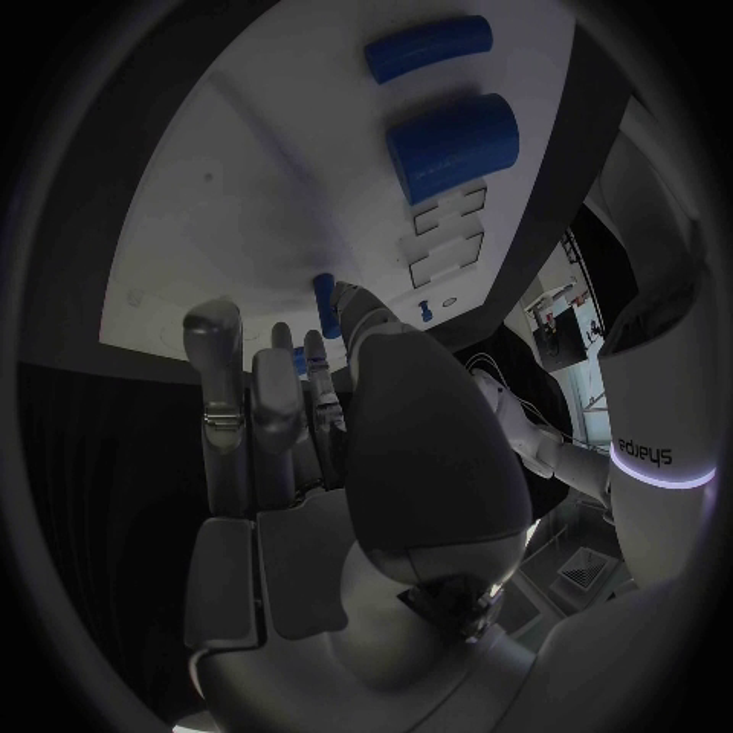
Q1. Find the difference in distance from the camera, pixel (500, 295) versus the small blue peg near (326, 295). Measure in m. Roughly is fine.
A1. 0.19 m.

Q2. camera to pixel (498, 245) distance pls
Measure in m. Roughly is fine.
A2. 0.18 m.

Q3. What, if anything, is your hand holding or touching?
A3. Possibly a small blue cylinder near the fingertips, but contact isn't clear.

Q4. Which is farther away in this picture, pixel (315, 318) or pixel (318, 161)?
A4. Pixel (315, 318).

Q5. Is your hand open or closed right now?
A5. Your hand looks at least partly open, with the fingers extended rather than curled into a fist.

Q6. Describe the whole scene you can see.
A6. A dark grey robotic hand reaches toward a white tabletop in a dim, fisheye view. Several blue objects of different sizes, mostly cylindrical, are on the table, along with a pair of white shapes with dark outlines. A white robot arm with a glowing ring is on the right, with parts of a room visible behind it.

